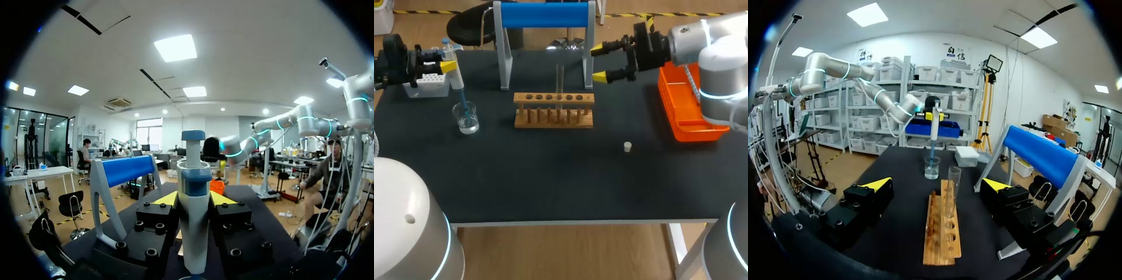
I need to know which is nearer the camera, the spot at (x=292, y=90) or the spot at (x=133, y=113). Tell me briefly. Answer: That's the spot at (x=292, y=90).
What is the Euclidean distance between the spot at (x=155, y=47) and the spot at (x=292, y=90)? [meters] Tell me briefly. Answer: Estimated: 3.55 meters.
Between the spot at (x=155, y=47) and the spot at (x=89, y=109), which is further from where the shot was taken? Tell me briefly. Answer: The spot at (x=89, y=109) sits farther back.
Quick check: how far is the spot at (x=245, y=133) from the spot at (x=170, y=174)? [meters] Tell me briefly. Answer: The distance is about 3.78 meters.
